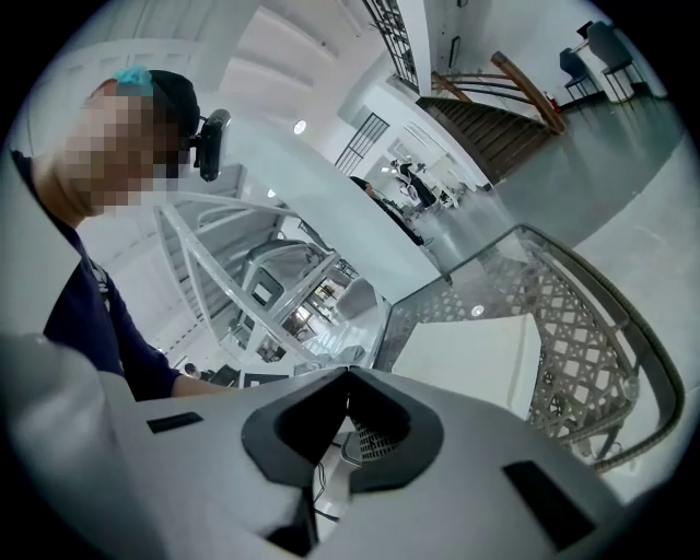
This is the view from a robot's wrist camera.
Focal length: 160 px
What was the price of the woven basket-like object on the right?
The photo cannot show its price.
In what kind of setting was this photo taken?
It was taken indoors, in a spacious room with white walls and a grey floor.
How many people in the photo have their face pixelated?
One person.
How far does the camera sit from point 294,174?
About 24 inches
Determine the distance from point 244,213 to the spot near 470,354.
About 34 inches
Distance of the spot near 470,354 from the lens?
About 9 inches
